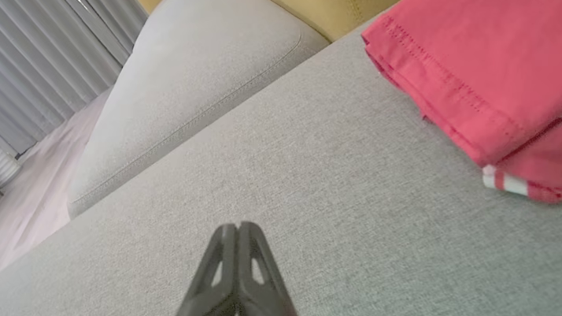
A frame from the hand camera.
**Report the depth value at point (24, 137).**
380.3 centimeters

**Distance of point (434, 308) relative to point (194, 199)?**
20.1 centimeters

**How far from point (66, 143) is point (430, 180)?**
319.2 centimeters

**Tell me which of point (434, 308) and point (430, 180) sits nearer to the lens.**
Point (434, 308)

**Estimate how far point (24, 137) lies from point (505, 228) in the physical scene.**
457.9 centimeters

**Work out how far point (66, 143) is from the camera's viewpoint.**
287.6 centimeters

